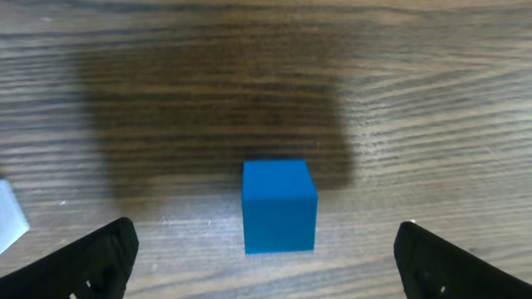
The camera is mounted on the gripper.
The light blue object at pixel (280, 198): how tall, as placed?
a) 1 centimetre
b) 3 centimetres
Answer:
b
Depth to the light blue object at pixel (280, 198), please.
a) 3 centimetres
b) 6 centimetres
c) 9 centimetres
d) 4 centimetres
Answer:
c
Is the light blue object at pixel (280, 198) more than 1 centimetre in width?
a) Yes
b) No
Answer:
a
